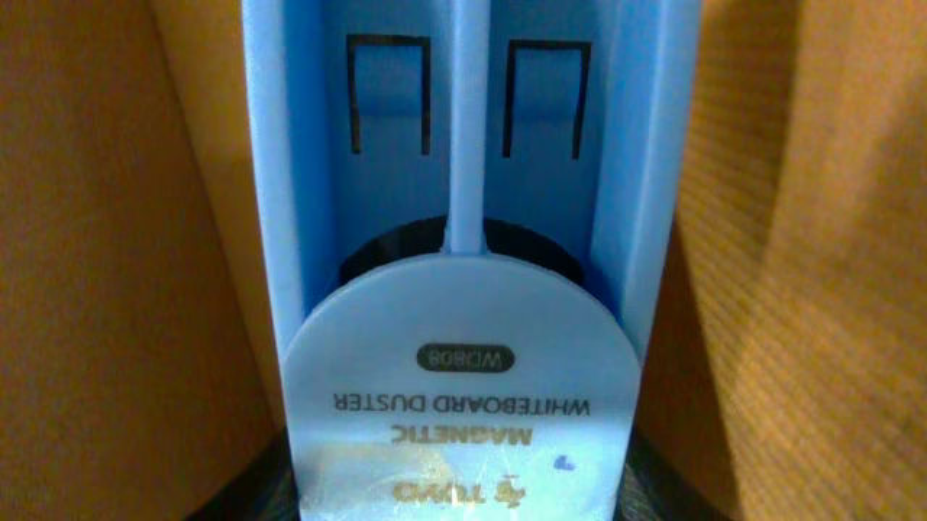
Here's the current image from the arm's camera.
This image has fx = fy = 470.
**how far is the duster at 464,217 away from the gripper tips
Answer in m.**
around 0.052 meters

